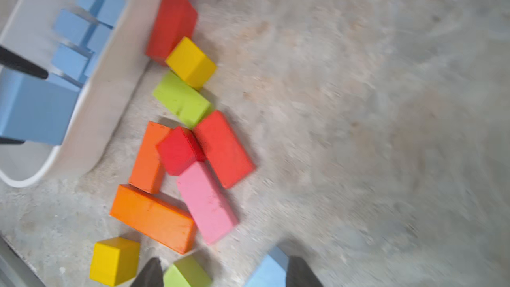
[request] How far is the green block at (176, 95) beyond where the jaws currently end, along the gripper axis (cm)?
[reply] 17.7 centimetres
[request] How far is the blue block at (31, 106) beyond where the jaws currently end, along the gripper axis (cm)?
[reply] 7.1 centimetres
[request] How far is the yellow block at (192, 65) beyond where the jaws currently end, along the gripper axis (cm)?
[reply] 17.4 centimetres
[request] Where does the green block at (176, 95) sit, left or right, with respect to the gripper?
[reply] left
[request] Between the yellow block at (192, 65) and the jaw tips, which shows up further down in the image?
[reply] the jaw tips
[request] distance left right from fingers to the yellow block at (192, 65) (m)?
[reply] left 0.031 metres
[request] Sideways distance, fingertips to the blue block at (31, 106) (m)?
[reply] left 0.108 metres
